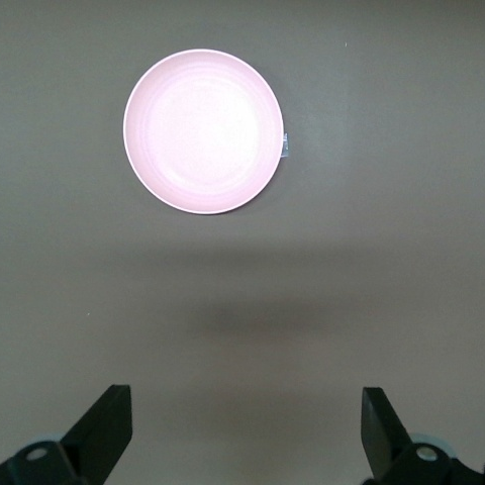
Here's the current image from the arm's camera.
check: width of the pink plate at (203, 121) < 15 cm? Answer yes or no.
No
